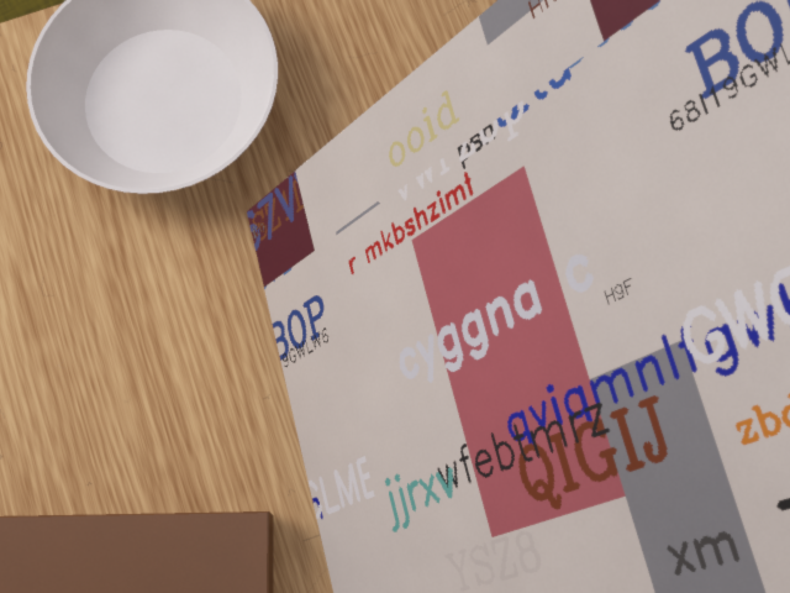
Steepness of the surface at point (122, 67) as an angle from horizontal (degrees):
0
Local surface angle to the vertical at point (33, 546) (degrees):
90
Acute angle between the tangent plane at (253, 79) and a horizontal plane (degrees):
50
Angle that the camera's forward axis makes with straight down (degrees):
16
